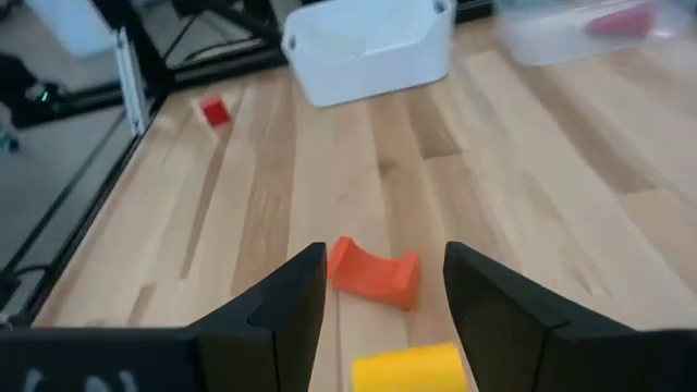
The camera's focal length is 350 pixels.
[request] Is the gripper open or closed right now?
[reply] open
[request] How much farther from the viewer is the spot at pixel (265, 131) than the spot at pixel (298, 357) (cm)?
[reply] Approx. 37 centimetres.
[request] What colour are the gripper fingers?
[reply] black
[request] Estimate depth: the spot at pixel (170, 174). In cm, please.
[reply] Approx. 42 centimetres.
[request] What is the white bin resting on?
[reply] The white bin is on the wooden table.
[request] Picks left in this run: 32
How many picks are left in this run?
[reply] 32 picks
[request] what is distance of the spot at pixel (362, 62) to the camera
In cm, please.
[reply] Approx. 40 centimetres.
[request] Need the farther of the spot at pixel (203, 223) and the arched orange block at (375, 271) from the camera.
[reply] The spot at pixel (203, 223).
